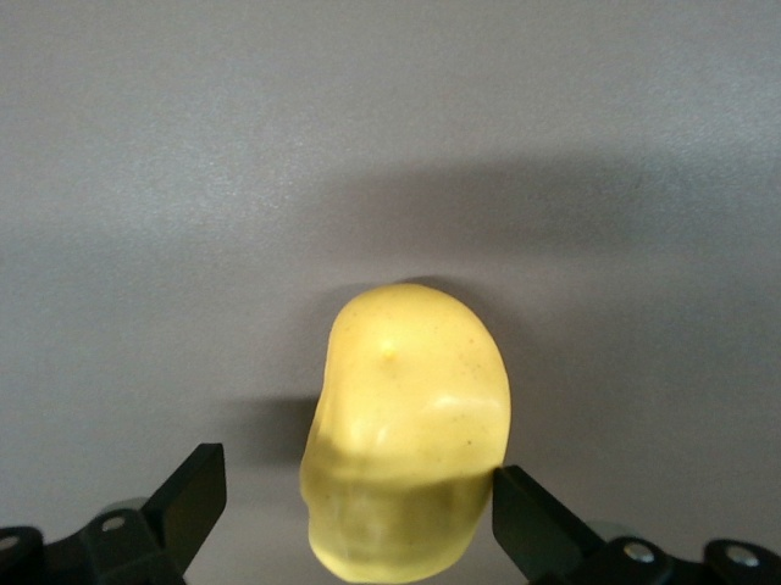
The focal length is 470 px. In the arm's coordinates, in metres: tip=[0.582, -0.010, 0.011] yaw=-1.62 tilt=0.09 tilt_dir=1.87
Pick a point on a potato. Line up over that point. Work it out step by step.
Potato: pixel (405, 429)
Where the gripper would land: (364, 476)
Error right in the image ~ 0.017 m
Error up in the image ~ 0.029 m
Image right, in the arm's axes = (cos(yaw), sin(yaw)) = (cos(-1.62), sin(-1.62)) = (-0.049, -0.999)
Image up, in the arm's axes = (-sin(yaw), cos(yaw)) = (0.999, -0.049)
Move = error right * image right + error up * image up = 0.017 * (-0.049, -0.999) + 0.029 * (0.999, -0.049) = (0.028, -0.018) m
Target = tip + move = (0.582, -0.010) + (0.028, -0.018) = (0.610, -0.028) m
Length of the move = sqrt(0.028**2 + (-0.018)**2) = 0.033 m
Lined up already (within 0.02 m)? 0.033 >= 0.02, so no
